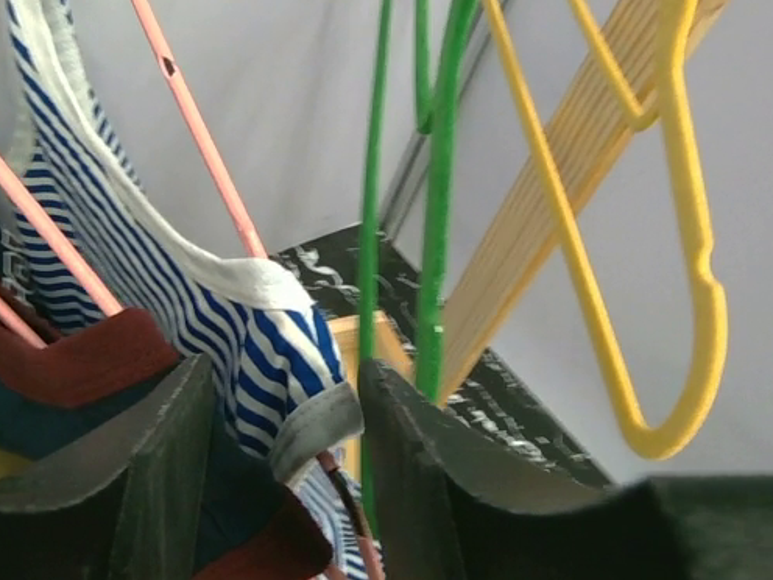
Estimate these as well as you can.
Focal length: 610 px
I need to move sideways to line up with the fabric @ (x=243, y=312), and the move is 1.2 cm left.
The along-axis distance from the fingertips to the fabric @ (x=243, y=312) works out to 1.5 cm.
